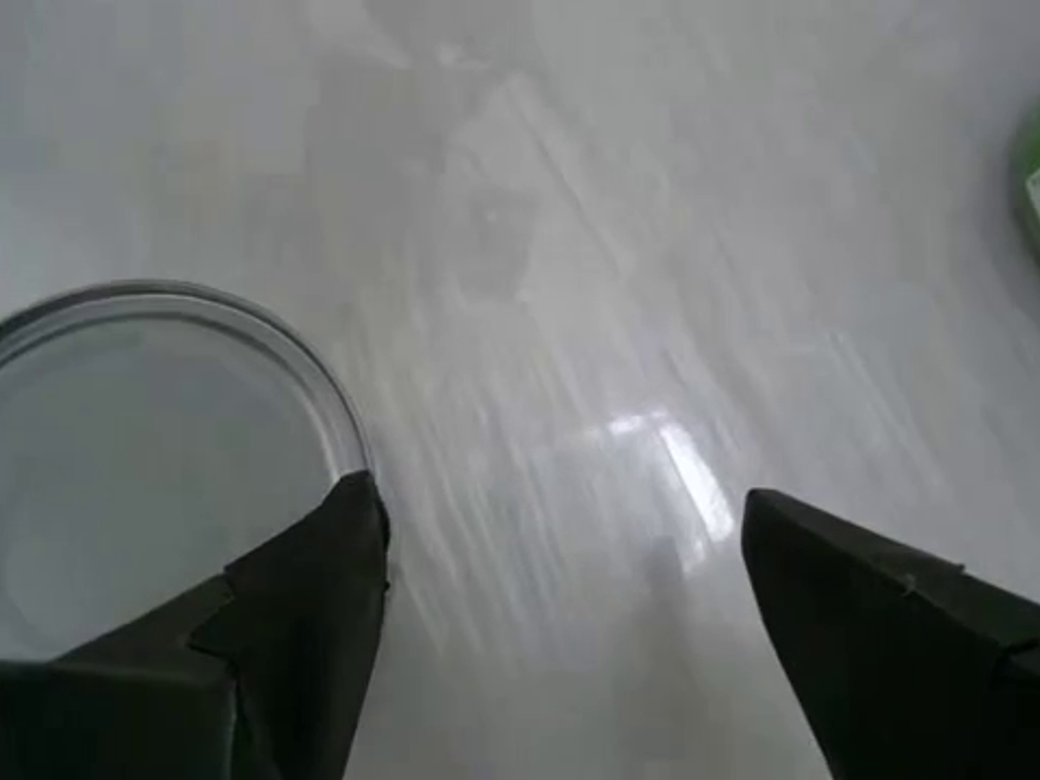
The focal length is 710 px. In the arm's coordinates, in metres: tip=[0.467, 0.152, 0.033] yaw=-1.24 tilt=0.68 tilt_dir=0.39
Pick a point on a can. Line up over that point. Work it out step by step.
Can: pixel (63, 477)
Going straight down, the gripper lands at: (567, 537)
Gap right in the image ~ -0.091 m
Gap up in the image ~ 0.008 m
Image right, in the arm's axes = (cos(yaw), sin(yaw)) = (cos(-1.24), sin(-1.24)) = (0.325, -0.946)
Image up, in the arm's axes = (-sin(yaw), cos(yaw)) = (0.946, 0.325)
Move = gap right * image right + gap up * image up = -0.091 * (0.325, -0.946) + 0.008 * (0.946, 0.325) = (-0.022, 0.089) m
New position = tip + move = (0.467, 0.152) + (-0.022, 0.089) = (0.445, 0.241) m
Length of the move = sqrt((-0.022)**2 + 0.089**2) = 0.092 m
Lined up before moving (within 0.02 m)? 0.092 >= 0.02, so no
